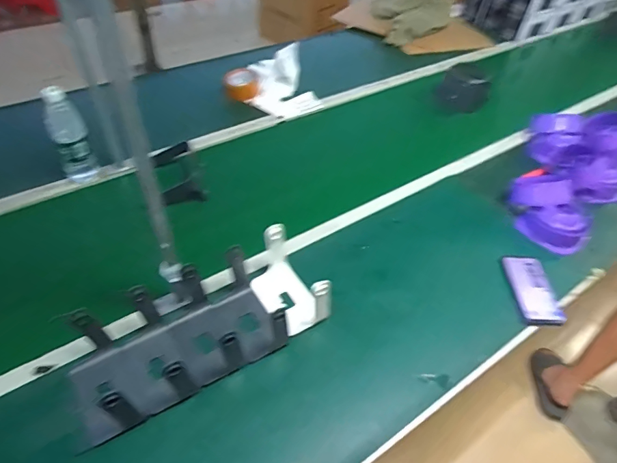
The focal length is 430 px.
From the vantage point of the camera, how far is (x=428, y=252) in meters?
0.965

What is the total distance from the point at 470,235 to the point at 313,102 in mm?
668

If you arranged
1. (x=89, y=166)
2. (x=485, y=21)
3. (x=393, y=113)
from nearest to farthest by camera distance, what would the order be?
1. (x=89, y=166)
2. (x=393, y=113)
3. (x=485, y=21)

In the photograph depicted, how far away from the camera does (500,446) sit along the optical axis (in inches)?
54.25

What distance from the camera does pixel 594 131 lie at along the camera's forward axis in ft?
4.080

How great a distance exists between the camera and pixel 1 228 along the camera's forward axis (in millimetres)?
1042

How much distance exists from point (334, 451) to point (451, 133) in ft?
4.747

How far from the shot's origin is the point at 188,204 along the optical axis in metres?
1.026

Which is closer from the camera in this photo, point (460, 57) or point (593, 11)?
point (460, 57)

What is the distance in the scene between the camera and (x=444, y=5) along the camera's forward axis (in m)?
1.852

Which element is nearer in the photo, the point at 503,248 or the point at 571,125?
the point at 503,248

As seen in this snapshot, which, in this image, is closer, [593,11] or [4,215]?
[4,215]

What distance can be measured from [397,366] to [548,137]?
845mm

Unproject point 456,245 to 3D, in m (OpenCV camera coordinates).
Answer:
(0.341, 0.032, 0.995)

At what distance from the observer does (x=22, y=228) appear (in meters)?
1.080

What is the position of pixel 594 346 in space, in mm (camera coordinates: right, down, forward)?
(930, 374, 1411)

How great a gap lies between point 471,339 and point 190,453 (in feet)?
1.730

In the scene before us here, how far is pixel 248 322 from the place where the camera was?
811 mm

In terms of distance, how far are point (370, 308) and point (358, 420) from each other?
0.745 feet

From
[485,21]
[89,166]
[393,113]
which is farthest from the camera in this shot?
[485,21]

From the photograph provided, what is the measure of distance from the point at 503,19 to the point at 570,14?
1.097ft

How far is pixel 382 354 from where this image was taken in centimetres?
77.9

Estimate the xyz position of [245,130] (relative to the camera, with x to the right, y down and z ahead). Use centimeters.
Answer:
(-18.6, -29.7, 126.0)
